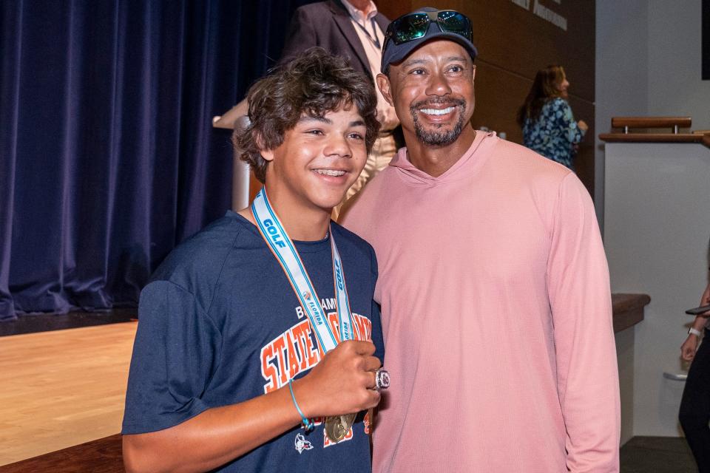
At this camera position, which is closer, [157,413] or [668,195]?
[157,413]

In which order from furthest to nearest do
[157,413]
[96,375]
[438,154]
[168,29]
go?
[168,29], [96,375], [438,154], [157,413]

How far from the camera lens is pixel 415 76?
5.44 feet

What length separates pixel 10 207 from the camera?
4.74 metres

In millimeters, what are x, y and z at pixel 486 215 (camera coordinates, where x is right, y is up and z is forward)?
(281, 45, 1530)

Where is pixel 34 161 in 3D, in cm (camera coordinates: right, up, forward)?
(-223, 52, 499)

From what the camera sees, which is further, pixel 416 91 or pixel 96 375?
pixel 96 375

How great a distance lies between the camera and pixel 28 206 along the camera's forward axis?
495cm

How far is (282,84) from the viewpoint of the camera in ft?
4.44

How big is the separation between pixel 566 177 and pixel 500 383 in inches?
18.0

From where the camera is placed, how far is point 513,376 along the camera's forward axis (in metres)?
1.45

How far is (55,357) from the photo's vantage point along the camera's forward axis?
3324 millimetres

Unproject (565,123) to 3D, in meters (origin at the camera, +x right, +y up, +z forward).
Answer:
(1.44, 0.78, 4.90)

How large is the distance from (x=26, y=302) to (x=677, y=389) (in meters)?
4.56

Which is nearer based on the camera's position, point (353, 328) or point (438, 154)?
point (353, 328)

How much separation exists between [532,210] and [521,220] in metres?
0.03

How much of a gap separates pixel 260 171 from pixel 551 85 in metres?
4.01

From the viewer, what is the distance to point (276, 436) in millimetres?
1143

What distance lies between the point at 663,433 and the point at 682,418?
1.67 meters

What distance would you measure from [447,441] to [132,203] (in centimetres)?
460

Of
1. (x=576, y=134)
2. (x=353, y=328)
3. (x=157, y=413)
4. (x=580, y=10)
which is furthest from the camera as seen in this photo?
(x=580, y=10)

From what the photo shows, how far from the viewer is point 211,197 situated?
632cm

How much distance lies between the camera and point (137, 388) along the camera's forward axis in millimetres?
1080
